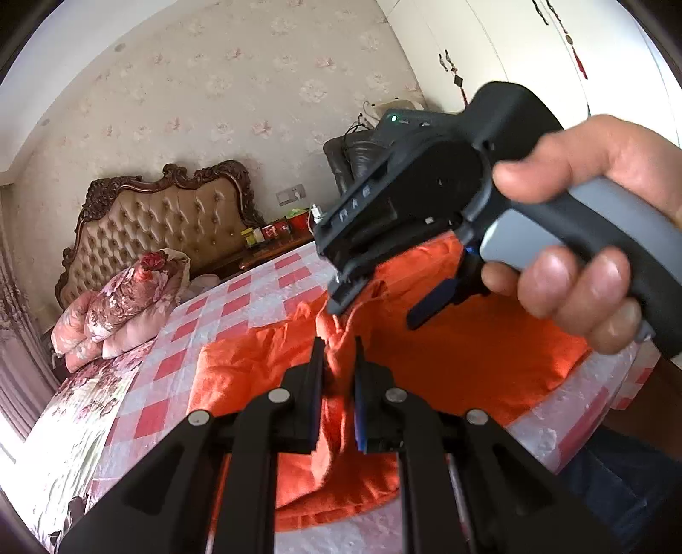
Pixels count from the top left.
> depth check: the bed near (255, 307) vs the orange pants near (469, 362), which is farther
The bed is the farther one.
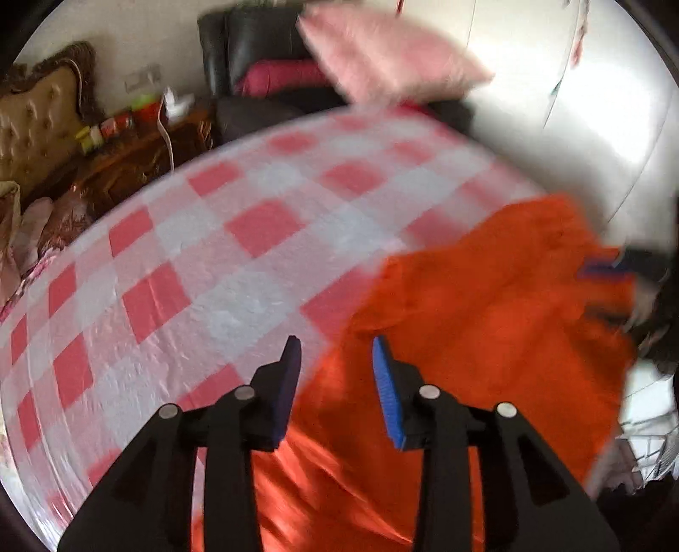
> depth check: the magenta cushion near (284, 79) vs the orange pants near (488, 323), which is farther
The magenta cushion is the farther one.
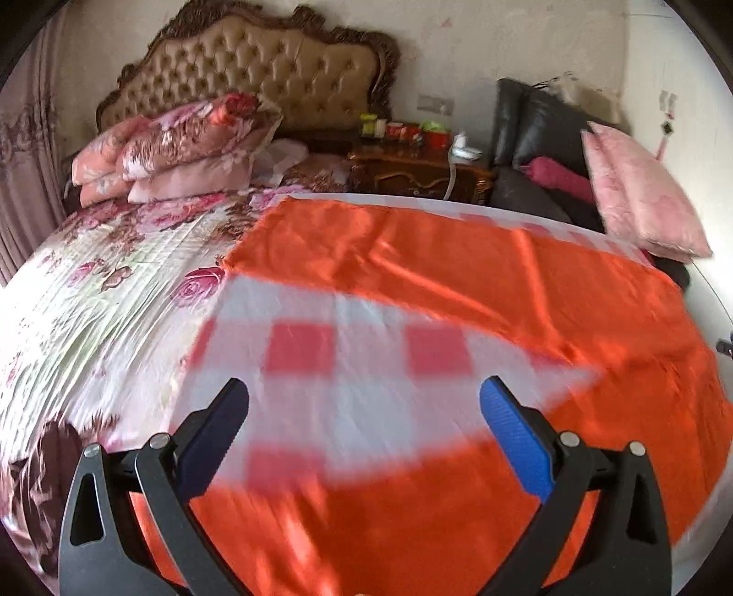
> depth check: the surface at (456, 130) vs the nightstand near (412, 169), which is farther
The surface at (456, 130) is the farther one.
